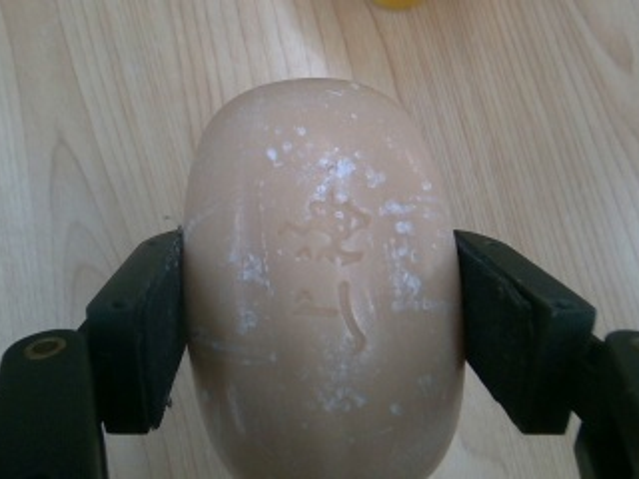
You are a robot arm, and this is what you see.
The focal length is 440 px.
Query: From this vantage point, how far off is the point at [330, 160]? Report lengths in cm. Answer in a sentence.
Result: From the viewpoint of this photo, the point at [330, 160] is 7.9 centimetres away.
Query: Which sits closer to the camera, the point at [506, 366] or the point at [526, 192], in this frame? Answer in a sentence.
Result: Looking at the point at [506, 366] and the point at [526, 192], the camera sits closer to the point at [506, 366].
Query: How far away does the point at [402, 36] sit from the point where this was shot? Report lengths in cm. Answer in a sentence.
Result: Seen from the camera, the point at [402, 36] lies at a depth of 17.3 centimetres.
